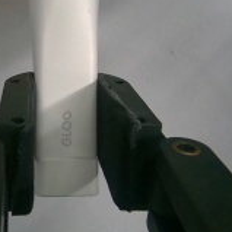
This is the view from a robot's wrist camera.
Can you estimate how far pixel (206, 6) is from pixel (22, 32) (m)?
Somewhere around 0.169 metres.
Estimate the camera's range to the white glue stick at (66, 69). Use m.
About 0.086 metres from the camera.
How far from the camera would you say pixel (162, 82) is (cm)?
22.7 centimetres from the camera.
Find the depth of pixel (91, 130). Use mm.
That's 90 millimetres.
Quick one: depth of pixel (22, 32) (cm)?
17.5 centimetres or so.
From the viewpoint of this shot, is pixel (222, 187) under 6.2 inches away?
Yes.
